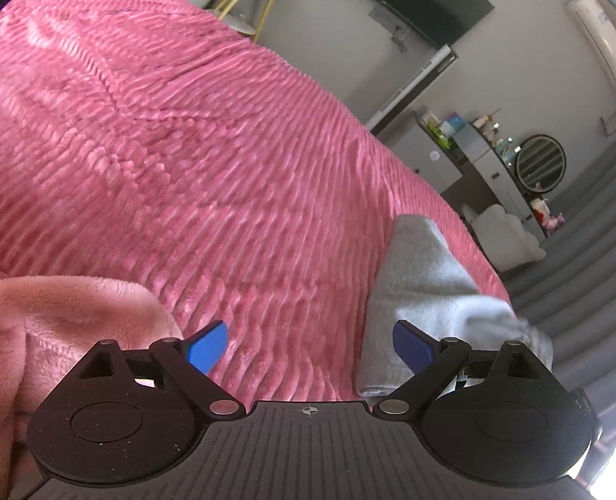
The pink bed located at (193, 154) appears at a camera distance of 28.2cm.
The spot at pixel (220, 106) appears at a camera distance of 36.1cm.
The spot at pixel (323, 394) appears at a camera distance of 23.2cm.
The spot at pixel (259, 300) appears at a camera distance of 24.7cm.
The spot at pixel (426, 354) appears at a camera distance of 10.7cm.
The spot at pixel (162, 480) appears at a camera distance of 3.7cm.
